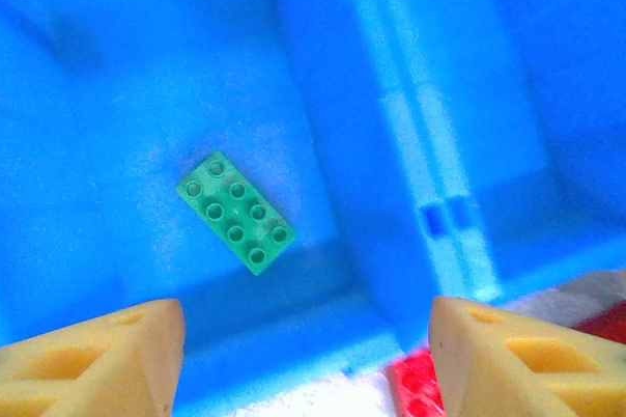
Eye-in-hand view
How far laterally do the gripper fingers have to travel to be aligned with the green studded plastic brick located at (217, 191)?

4.7 cm left.

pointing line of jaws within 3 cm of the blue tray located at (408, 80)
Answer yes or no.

No.

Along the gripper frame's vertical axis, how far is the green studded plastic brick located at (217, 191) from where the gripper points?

3.3 cm down.

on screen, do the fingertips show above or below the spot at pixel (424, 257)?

Below.

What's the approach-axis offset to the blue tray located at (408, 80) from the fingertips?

7.4 cm.

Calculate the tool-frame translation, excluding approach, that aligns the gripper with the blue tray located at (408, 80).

3.6 cm right, 3.8 cm up.

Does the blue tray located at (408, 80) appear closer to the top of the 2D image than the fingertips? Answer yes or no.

Yes.

